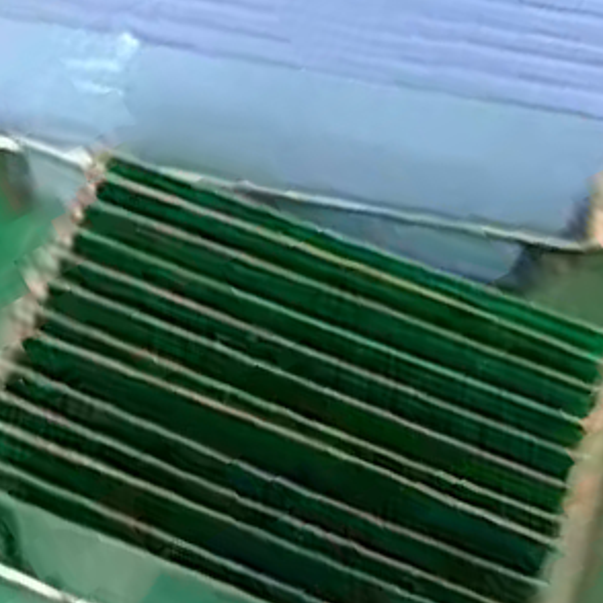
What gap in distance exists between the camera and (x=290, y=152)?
1.456 m

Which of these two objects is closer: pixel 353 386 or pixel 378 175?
pixel 353 386

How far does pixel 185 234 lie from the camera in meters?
1.238

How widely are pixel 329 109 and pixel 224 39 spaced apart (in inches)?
5.28

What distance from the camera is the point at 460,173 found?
4.708 feet

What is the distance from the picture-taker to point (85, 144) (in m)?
1.431

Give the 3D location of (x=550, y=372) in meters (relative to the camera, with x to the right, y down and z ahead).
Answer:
(0.212, 0.059, 1.181)

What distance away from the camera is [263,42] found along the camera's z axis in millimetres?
1403

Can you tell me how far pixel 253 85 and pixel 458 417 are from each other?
45.7cm

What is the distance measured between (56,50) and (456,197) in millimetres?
455

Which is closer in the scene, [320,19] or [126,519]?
[126,519]

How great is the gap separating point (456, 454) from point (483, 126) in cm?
39.6

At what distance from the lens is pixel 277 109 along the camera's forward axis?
1435 millimetres

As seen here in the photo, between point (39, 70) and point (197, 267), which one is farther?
point (39, 70)

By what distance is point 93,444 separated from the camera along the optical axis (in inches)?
45.28

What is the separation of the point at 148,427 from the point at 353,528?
192mm

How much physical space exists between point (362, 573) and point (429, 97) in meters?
0.518

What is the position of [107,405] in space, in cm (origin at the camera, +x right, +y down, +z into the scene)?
(-16.8, 9.0, 116.4)

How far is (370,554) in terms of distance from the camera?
1133mm

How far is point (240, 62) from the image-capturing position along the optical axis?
4.633 ft

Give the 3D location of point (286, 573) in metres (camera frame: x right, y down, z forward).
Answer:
(-0.014, 0.224, 1.136)
